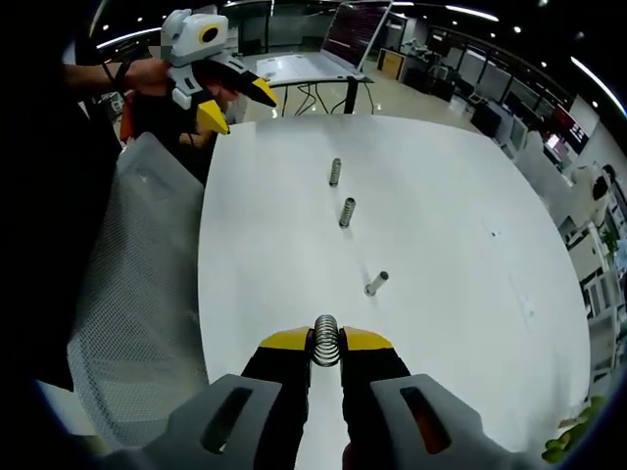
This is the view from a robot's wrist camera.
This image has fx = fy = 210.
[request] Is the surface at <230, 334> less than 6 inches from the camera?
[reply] No
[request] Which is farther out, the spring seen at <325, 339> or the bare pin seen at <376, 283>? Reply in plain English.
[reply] Farther: the bare pin
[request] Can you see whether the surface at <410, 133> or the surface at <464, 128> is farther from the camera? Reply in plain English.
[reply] That's the surface at <464, 128>.
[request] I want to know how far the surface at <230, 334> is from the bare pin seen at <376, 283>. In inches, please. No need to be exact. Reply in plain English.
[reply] About 8 inches apart.
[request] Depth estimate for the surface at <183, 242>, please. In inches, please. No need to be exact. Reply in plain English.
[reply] Looks like 12 inches.
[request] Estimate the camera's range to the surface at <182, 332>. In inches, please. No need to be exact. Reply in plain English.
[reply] About 10 inches.
